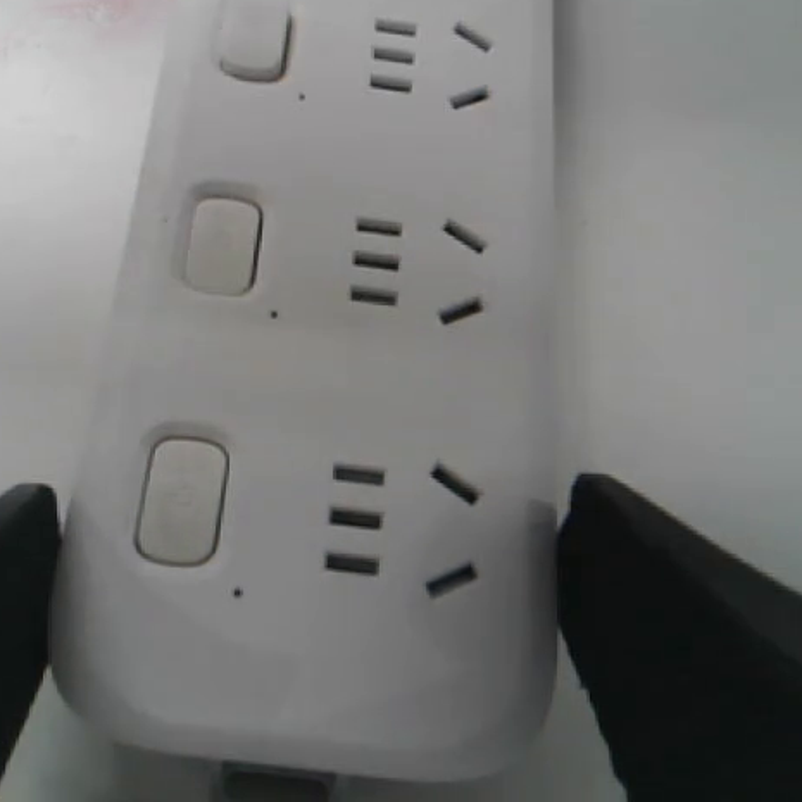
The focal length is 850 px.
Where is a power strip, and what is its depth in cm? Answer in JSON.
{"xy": [307, 582], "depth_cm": 11.0}
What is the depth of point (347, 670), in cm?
10.7
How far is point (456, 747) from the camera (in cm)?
10.4
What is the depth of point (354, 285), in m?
0.126
